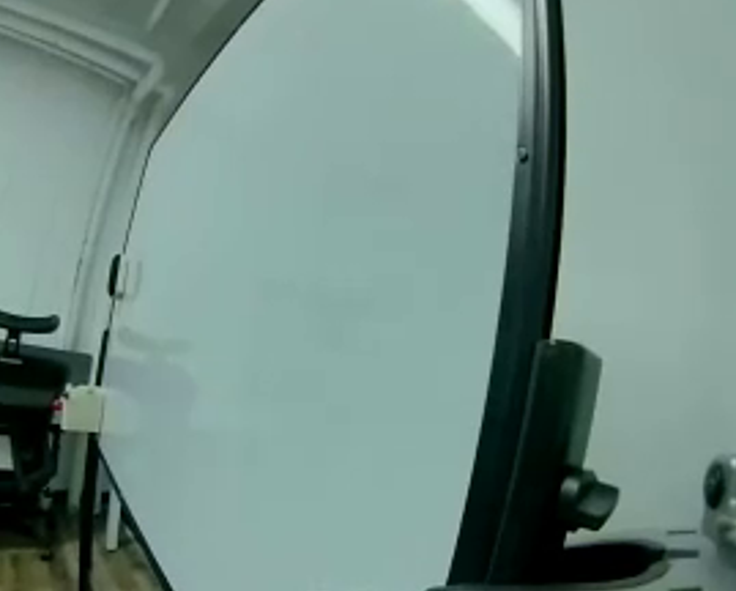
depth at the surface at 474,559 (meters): 0.16
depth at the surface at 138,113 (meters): 2.65
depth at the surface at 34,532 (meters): 1.56
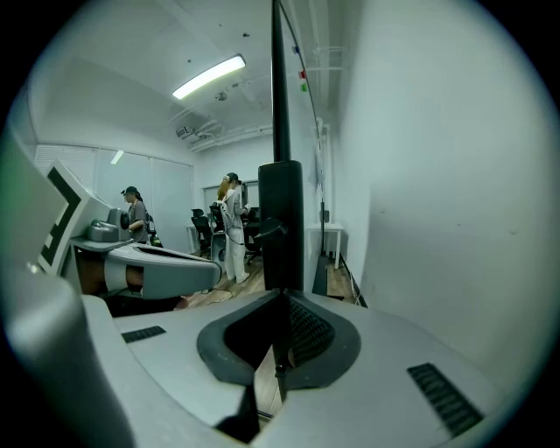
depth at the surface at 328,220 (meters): 2.67
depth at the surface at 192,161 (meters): 3.15
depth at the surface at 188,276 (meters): 0.10
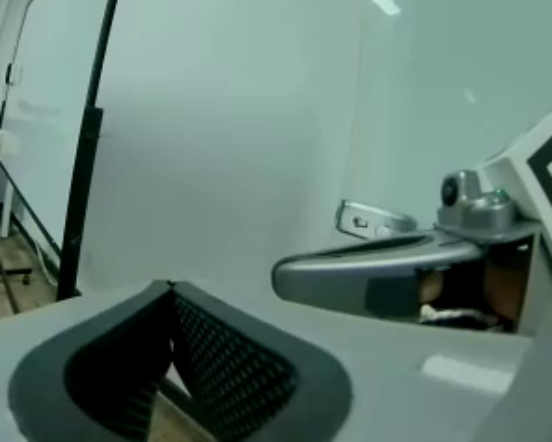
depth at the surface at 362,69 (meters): 0.67
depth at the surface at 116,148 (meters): 1.21
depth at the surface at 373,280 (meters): 0.14
